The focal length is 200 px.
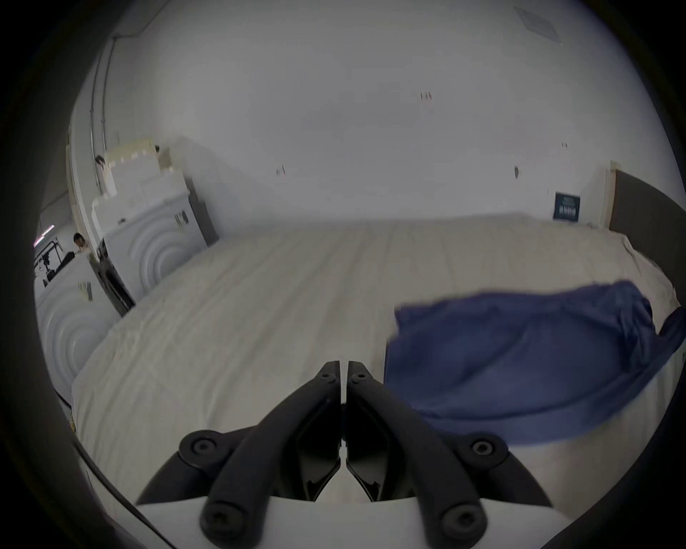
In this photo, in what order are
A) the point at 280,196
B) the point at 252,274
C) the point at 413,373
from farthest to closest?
the point at 280,196, the point at 252,274, the point at 413,373

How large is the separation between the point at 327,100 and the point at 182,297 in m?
0.854

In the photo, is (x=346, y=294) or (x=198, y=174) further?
(x=198, y=174)

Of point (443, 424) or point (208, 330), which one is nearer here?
point (443, 424)

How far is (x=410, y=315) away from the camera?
0.286 m

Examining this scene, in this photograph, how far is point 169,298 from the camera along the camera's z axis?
0.502m

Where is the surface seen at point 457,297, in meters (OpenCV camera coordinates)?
(0.194, 0.038, 0.310)

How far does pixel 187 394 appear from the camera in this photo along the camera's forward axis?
0.221 meters

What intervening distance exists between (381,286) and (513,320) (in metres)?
0.239

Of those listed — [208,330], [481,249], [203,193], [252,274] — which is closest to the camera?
[208,330]

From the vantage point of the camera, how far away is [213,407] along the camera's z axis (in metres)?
0.206

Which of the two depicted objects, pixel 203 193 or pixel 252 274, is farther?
pixel 203 193

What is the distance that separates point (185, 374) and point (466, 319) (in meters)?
0.465

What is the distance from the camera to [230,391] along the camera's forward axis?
0.228m

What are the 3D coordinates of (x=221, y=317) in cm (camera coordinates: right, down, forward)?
(-26.2, 9.2, 37.7)

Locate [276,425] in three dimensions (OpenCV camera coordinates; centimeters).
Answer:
(-2.3, 5.1, 5.4)

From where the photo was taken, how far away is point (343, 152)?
27.10 inches

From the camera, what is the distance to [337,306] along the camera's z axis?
0.353 m

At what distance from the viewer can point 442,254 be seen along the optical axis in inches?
17.34

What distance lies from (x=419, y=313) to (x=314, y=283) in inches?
9.01

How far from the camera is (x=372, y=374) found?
226 mm

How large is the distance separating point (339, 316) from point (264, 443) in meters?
0.286

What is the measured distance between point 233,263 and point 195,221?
63.8 centimetres
